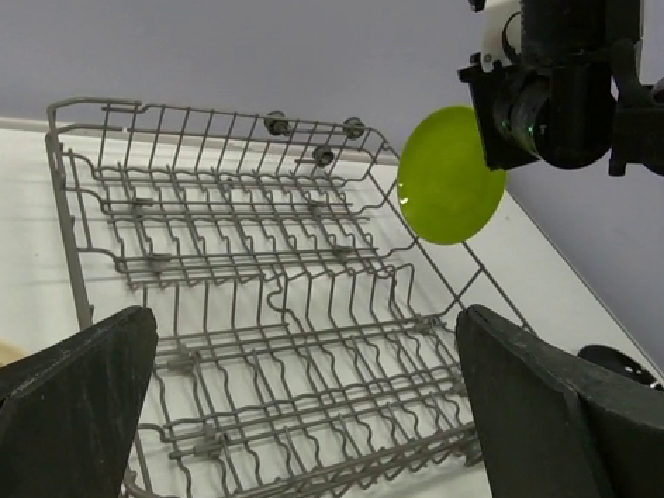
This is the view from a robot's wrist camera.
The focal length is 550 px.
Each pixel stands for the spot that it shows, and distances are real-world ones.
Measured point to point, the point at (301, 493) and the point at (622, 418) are 35 centimeters apart.
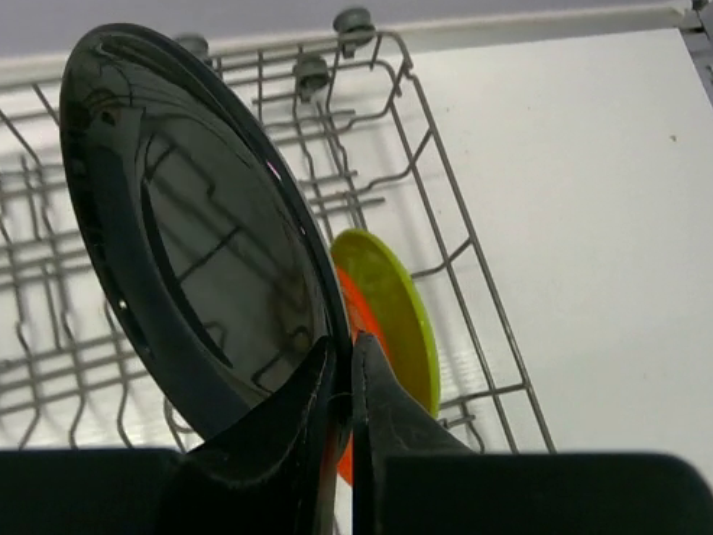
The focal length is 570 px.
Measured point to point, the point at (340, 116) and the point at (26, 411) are 32 centimeters apart.
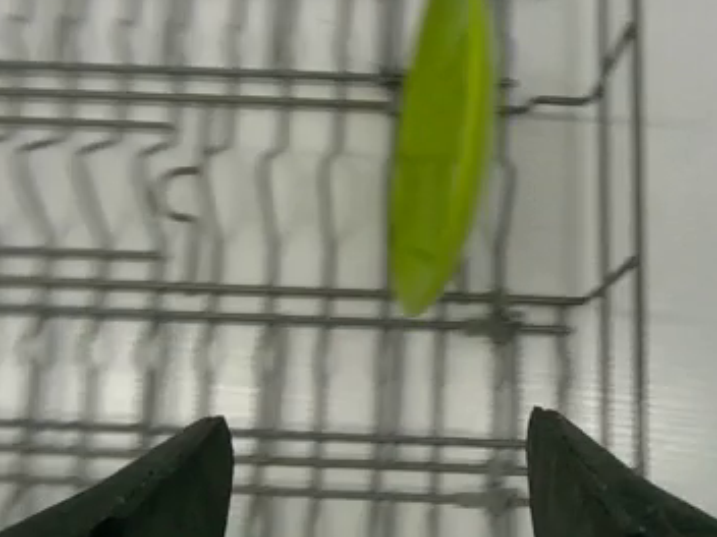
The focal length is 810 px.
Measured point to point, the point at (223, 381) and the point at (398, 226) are 11 centimeters apart.
